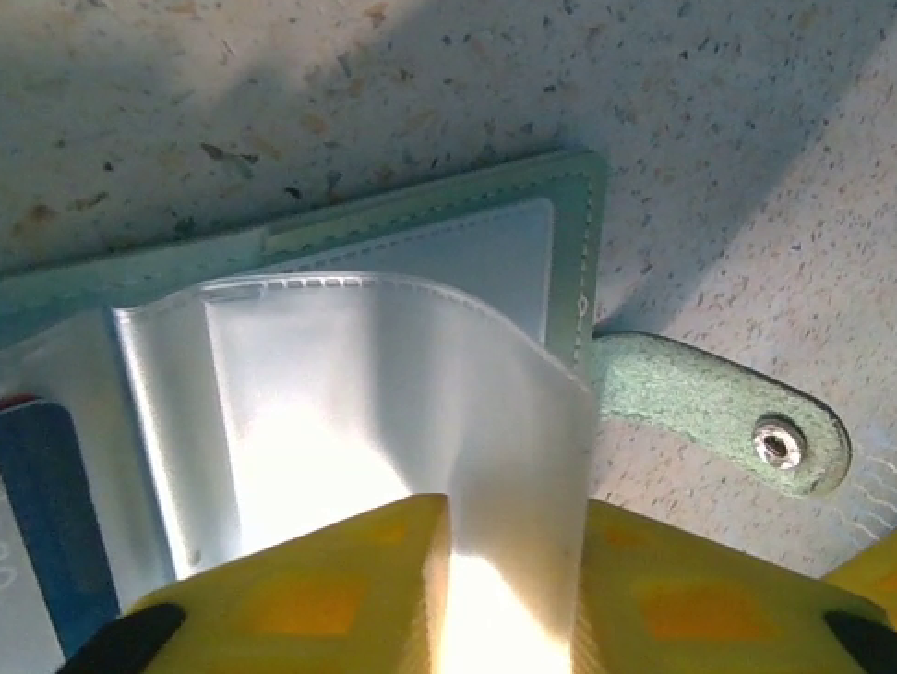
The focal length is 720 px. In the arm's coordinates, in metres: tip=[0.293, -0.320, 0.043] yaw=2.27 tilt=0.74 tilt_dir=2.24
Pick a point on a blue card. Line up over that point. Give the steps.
Blue card: at (28, 493)
Spot straight below the gripper: (451, 489)
Error right in the image ≈ -0.044 m
Error up in the image ≈ 0.020 m
Image right, in the arm's axes = (cos(yaw), sin(yaw)) = (cos(2.27), sin(2.27)) = (-0.644, 0.765)
Image up, in the arm's axes = (-sin(yaw), cos(yaw)) = (-0.765, -0.644)
Move = error right × image right + error up × image up = -0.044 × (-0.644, 0.765) + 0.020 × (-0.765, -0.644) = (0.013, -0.047) m
Target = tip + move = (0.293, -0.320) + (0.013, -0.047) = (0.306, -0.367) m
Distance to move = √(0.013² + (-0.047)²) = 0.049 m
Lined up before moving (within 0.02 m)? 0.049 ≥ 0.02, so no
